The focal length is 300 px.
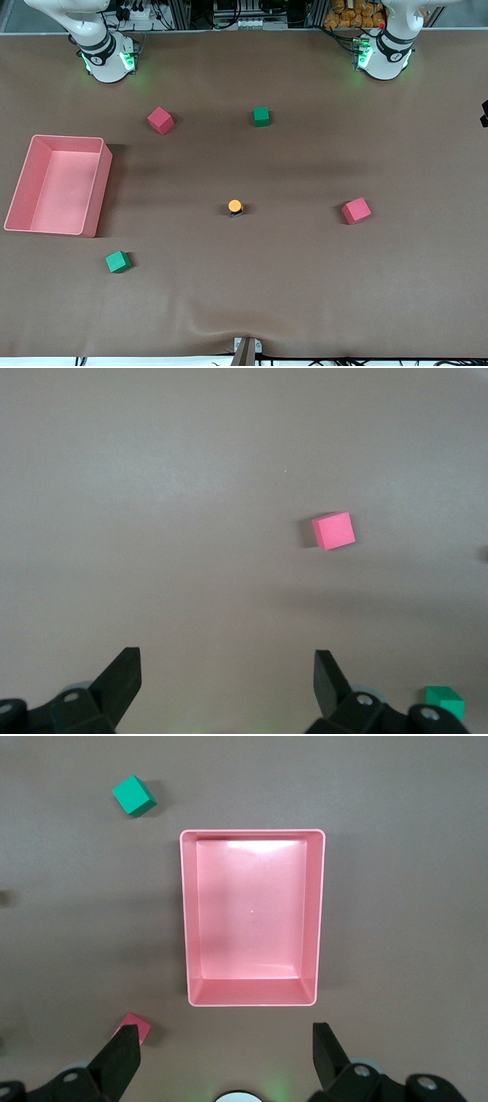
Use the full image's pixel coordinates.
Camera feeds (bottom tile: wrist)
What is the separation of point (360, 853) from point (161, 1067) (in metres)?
0.663

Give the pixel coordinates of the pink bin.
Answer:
(251, 834)

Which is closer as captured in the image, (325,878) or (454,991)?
(325,878)

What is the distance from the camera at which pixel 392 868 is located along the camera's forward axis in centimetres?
59.2

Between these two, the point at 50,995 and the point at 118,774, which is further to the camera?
the point at 50,995

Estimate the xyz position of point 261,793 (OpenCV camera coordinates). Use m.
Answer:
(0.029, -0.242, 0.561)

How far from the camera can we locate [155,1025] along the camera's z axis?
0.679m

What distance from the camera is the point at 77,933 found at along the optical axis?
0.628 metres

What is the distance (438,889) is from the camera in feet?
1.972

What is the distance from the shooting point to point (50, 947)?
636mm

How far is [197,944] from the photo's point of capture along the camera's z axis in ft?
2.002

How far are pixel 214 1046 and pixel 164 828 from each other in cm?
50.0

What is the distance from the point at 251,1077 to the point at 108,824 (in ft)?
2.131

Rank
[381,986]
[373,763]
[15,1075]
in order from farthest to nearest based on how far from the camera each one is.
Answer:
[15,1075] → [381,986] → [373,763]

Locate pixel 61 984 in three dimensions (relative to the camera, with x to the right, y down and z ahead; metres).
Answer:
(-0.413, 0.144, 0.656)

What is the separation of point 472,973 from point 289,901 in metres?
0.440

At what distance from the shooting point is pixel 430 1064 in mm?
700

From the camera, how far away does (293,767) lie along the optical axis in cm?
55.0
